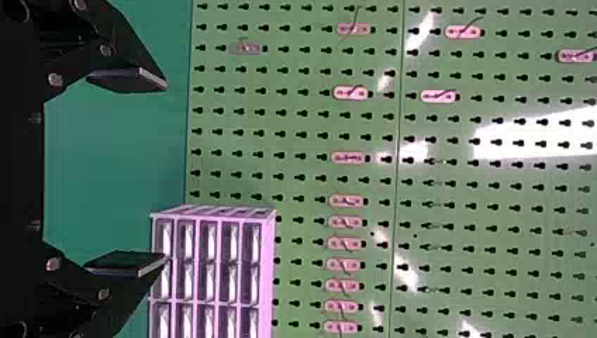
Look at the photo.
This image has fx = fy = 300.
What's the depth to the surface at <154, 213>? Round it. Roughly 0.57 meters.
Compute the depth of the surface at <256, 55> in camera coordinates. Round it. Roughly 0.71 meters.
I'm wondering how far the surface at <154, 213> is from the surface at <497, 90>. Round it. Roughly 0.78 meters.
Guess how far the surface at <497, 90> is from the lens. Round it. Roughly 0.69 meters.
